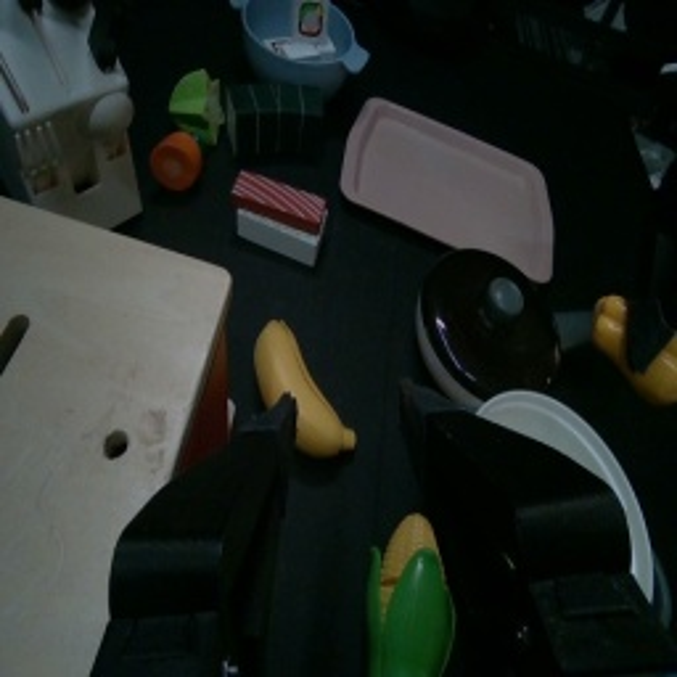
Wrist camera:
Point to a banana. (308, 392)
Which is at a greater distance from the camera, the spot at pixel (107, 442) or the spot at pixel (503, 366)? the spot at pixel (503, 366)
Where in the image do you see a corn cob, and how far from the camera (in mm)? (400, 588), 228 mm
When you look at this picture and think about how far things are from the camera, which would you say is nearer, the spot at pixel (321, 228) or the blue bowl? the spot at pixel (321, 228)
